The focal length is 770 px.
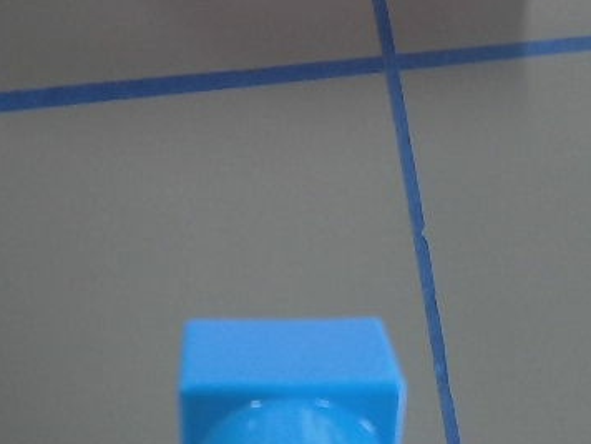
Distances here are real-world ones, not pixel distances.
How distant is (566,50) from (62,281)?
368 mm

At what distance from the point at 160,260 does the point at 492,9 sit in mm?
275

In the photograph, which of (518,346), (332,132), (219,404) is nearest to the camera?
(219,404)

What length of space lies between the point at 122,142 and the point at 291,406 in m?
0.299

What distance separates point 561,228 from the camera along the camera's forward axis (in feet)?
1.734

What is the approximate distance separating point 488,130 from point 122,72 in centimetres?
23.8

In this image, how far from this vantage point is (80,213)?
0.385 meters

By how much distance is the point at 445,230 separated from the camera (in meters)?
0.486

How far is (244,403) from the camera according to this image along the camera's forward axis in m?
0.124

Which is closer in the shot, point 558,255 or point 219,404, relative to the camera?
point 219,404

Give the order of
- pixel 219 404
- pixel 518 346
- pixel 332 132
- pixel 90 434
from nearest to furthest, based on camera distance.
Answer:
pixel 219 404 → pixel 90 434 → pixel 332 132 → pixel 518 346

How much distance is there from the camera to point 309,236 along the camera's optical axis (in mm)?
444

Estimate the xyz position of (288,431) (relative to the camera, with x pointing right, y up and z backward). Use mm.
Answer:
(-1, -32, -117)

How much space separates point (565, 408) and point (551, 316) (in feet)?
0.200

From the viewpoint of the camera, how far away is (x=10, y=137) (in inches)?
14.70

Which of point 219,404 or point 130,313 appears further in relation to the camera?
point 130,313

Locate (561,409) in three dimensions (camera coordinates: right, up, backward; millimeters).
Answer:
(174, -123, -516)

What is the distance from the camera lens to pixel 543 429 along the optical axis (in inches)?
20.00

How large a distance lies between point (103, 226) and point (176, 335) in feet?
0.225

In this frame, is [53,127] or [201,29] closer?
[53,127]

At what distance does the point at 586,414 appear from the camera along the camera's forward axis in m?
0.525

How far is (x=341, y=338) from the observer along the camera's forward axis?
13.8cm

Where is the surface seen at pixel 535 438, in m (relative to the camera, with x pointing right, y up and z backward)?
(0.154, -0.139, -0.504)
